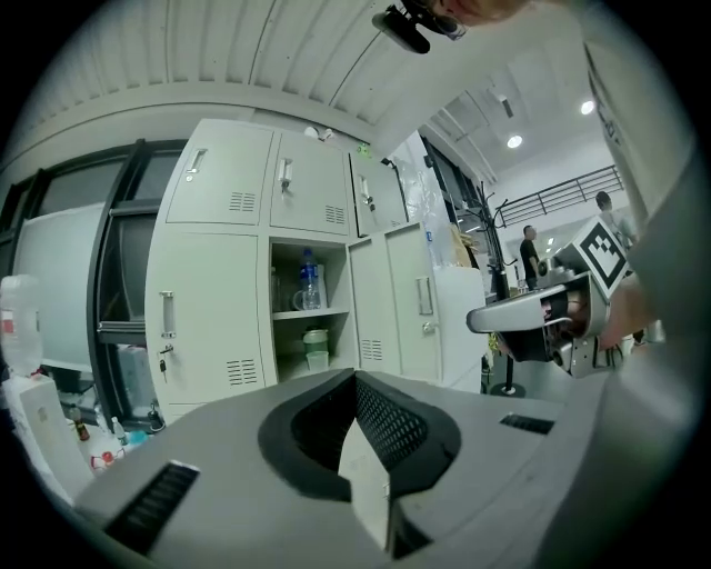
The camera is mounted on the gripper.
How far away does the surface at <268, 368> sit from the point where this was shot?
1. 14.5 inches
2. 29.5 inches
1
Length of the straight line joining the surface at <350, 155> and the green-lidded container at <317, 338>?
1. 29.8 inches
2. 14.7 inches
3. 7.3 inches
1
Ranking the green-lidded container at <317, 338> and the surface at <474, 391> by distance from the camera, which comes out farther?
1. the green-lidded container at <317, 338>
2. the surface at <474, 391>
2
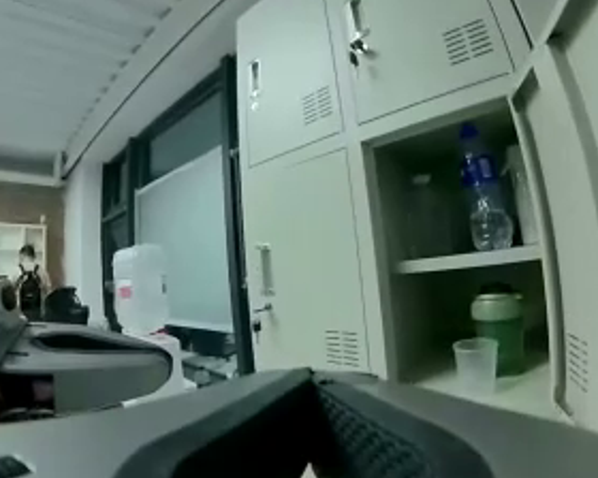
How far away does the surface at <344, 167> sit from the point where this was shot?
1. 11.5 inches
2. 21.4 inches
2
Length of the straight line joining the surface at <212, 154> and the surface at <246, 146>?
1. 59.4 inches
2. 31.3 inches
1
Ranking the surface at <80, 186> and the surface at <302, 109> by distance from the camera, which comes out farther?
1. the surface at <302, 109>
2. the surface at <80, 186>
2
